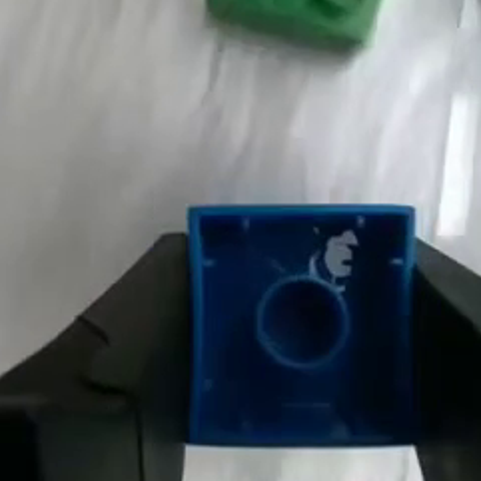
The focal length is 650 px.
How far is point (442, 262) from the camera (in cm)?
9.6
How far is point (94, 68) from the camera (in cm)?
14.2
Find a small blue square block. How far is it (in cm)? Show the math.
Pixel: (300, 266)
Endpoints: (303, 206), (303, 446)
Size in the image = 446 - 206 = 240 px
Actual size ≈ 3.2 cm
Depth = focal length * actual size / size in the image = 650 * 3.2 / 240 = 8.7 cm
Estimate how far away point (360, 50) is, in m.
0.139
